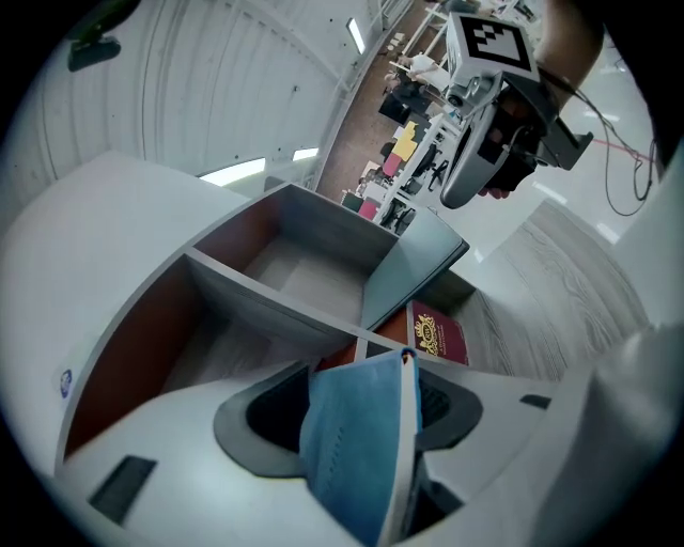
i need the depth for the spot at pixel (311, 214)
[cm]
approx. 34.6 cm
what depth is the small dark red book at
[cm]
approx. 32.6 cm
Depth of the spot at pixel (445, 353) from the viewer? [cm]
approx. 29.8 cm
